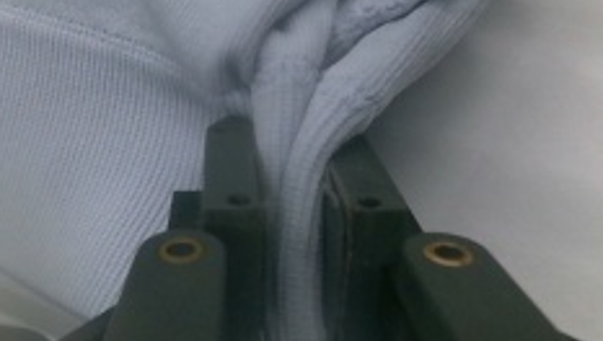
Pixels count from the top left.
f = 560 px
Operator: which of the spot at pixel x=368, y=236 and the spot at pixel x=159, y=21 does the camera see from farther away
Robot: the spot at pixel x=159, y=21
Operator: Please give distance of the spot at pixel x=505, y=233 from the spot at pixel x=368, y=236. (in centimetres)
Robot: about 6.9 cm
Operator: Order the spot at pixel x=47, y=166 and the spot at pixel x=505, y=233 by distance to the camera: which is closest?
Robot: the spot at pixel x=47, y=166
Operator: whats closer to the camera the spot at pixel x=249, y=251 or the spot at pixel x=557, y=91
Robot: the spot at pixel x=249, y=251
